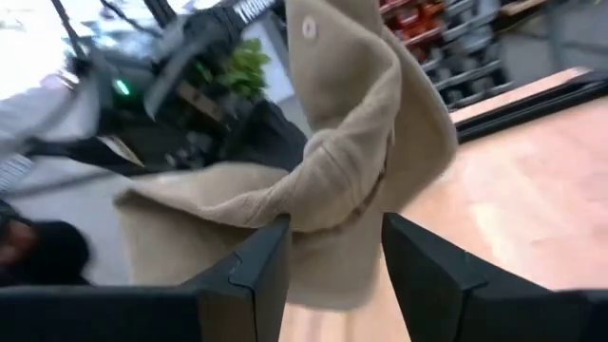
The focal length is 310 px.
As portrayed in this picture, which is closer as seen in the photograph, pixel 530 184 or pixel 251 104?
pixel 251 104

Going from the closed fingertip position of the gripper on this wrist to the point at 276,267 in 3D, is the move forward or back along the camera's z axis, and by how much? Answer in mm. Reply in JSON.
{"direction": "back", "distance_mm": 32}

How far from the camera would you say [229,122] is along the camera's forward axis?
233 mm

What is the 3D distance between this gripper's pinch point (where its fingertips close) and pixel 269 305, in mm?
44

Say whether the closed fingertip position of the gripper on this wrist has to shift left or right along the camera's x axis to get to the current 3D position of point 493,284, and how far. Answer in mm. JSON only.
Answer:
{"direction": "right", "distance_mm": 25}

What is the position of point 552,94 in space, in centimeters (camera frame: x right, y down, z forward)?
(49.6, -15.8, 60.8)

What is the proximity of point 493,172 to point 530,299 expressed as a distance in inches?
22.17

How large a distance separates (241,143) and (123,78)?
0.121 m

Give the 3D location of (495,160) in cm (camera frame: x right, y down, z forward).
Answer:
(34.6, -2.4, 55.3)

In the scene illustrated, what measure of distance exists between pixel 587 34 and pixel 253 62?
3.341 meters

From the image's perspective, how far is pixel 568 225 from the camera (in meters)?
0.372

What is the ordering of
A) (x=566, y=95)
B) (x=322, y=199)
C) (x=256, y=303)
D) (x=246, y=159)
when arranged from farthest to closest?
(x=566, y=95), (x=246, y=159), (x=322, y=199), (x=256, y=303)

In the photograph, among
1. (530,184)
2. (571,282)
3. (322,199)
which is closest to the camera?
(322,199)

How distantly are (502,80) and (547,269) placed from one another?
83.13 inches

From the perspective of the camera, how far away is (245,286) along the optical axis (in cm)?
5.9

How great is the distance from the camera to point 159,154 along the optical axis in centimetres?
26.9

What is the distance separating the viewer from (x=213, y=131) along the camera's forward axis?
237 millimetres

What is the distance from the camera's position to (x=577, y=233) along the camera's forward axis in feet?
1.177

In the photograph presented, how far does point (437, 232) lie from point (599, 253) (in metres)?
0.183

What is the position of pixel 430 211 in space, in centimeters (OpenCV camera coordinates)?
(21.3, 6.5, 51.9)

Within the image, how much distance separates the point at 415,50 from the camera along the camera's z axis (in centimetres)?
214.6

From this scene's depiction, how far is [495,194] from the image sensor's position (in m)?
0.479

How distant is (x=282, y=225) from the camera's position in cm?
9.0

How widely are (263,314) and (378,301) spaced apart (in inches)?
14.98

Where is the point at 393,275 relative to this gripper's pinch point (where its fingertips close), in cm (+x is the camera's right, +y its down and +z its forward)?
(1.6, 1.3, -1.6)

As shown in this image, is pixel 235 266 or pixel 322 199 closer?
pixel 235 266

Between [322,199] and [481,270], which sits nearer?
[481,270]
